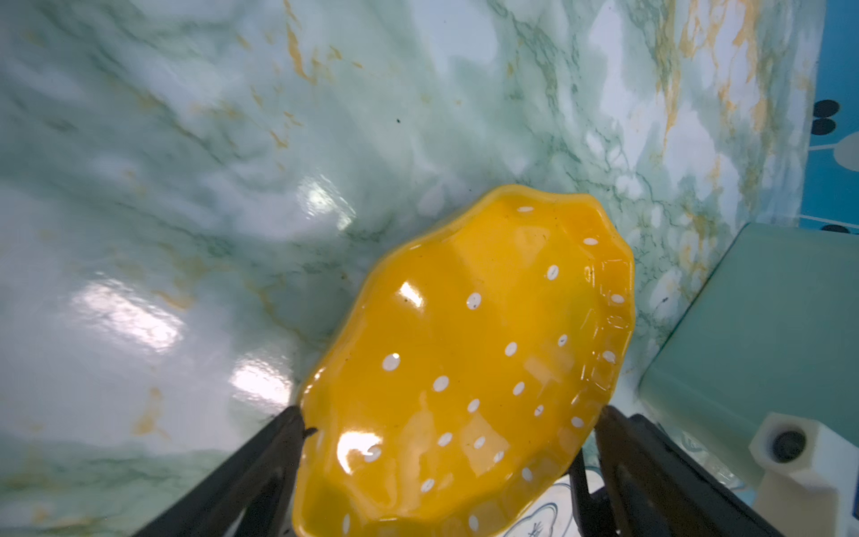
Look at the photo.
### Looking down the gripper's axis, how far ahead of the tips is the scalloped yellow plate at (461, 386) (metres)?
0.046 m

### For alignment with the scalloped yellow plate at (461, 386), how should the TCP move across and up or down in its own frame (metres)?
0.008 m to the right / 0.039 m down

